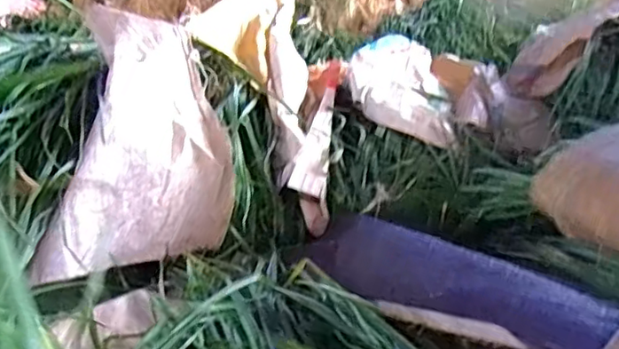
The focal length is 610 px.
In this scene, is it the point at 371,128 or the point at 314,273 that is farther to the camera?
the point at 371,128

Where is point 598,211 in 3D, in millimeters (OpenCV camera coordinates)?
(301, 39, 642)

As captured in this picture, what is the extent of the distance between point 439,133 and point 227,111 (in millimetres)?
367

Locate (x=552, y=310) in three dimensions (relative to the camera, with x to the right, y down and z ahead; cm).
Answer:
(20.3, 11.4, 51.8)

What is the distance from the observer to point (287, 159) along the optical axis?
1026 mm

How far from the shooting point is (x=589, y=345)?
1.539 ft

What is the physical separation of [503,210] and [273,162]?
14.98 inches

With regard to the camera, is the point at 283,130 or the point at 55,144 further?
the point at 283,130

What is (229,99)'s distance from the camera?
3.590 feet

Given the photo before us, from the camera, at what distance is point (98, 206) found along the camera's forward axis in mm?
926

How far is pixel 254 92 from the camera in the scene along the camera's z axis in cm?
112.7

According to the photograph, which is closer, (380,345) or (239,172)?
(380,345)

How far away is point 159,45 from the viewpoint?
1.06 meters

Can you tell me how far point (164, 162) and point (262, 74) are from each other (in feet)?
1.00

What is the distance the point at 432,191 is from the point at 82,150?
54.4 cm

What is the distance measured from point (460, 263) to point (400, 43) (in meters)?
0.80

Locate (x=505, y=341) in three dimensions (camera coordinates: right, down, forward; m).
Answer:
(0.165, 0.140, 0.519)

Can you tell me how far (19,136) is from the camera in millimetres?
974

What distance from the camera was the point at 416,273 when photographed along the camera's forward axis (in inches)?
26.08

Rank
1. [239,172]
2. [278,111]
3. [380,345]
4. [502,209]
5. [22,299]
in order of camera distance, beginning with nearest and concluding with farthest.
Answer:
1. [22,299]
2. [380,345]
3. [502,209]
4. [239,172]
5. [278,111]

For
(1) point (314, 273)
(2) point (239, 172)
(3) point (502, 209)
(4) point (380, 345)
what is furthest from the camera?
(2) point (239, 172)

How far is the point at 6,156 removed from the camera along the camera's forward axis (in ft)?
3.14

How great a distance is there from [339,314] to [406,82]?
64.6 cm
